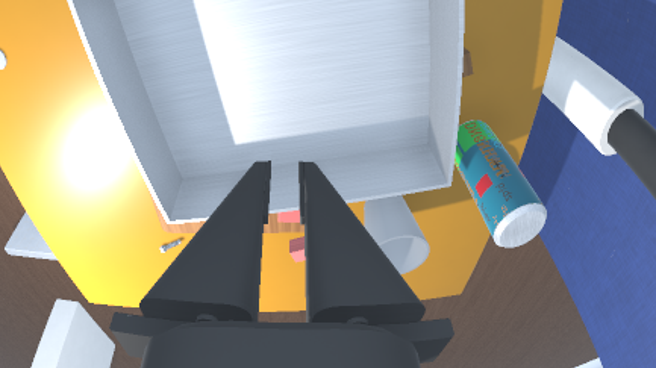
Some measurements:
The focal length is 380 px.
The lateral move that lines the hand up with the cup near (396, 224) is 11 cm right.
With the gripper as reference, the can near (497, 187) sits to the right.
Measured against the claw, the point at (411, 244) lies right.
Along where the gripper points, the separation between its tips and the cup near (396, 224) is 13 cm.
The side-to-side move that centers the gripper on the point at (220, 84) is 6 cm left.
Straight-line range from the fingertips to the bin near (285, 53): 19 cm.
